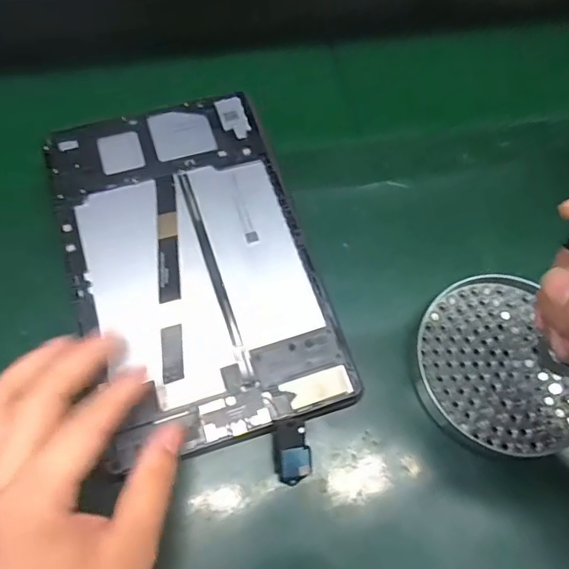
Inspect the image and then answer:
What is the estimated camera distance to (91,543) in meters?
0.223

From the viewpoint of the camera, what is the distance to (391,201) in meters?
0.385

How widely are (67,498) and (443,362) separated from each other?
227mm

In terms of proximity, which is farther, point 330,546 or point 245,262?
point 245,262

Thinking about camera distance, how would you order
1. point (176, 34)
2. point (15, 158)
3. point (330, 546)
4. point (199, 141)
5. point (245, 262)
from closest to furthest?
1. point (330, 546)
2. point (245, 262)
3. point (199, 141)
4. point (15, 158)
5. point (176, 34)

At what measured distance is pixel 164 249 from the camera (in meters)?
0.332

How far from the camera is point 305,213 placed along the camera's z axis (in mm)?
376

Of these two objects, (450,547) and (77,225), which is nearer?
(450,547)

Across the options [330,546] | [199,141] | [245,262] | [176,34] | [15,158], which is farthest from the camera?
[176,34]

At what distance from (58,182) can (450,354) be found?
28.5 centimetres

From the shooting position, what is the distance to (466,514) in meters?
0.313

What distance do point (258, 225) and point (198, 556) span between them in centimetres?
20.3

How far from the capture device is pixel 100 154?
35.8 centimetres

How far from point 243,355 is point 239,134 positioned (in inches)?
6.57

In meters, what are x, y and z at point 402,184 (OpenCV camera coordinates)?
(0.091, -0.076, 0.391)

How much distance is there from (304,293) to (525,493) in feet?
0.625

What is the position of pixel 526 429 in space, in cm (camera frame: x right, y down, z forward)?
(14.7, 8.8, 31.1)

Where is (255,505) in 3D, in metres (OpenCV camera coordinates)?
(-0.017, 0.129, 0.297)

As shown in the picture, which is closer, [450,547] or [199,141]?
[450,547]

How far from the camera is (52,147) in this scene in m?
0.357

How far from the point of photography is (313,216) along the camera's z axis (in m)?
0.376

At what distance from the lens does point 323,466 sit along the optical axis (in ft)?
1.009

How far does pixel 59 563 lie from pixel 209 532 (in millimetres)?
97
